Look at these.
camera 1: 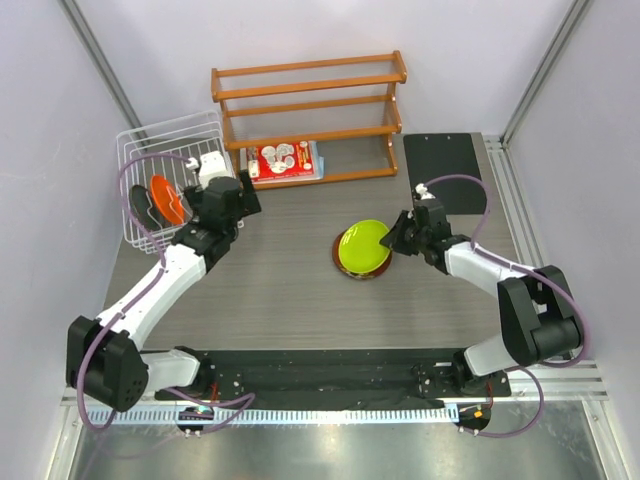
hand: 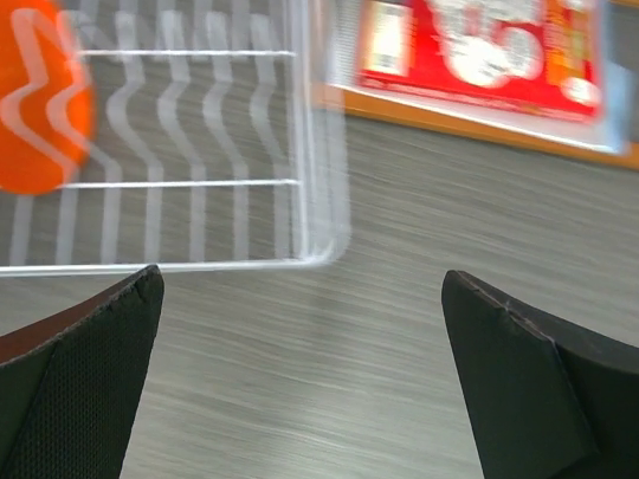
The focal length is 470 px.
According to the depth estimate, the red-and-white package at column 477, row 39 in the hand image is 369 mm from the camera.
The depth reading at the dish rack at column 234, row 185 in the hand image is 358 mm.
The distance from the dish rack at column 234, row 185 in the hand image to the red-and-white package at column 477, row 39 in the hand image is 227 mm.
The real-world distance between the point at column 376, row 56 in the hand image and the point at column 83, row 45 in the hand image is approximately 241 mm.
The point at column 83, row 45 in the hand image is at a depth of 375 mm.
